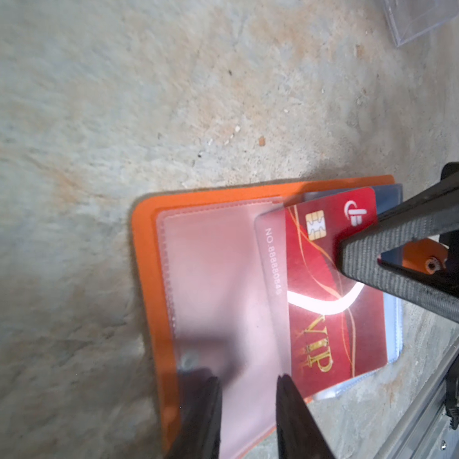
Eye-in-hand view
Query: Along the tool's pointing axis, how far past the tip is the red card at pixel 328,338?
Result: 1.0 in
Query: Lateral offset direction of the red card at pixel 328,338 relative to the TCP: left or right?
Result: right
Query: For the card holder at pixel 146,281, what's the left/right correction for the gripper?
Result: left: 1.2 in
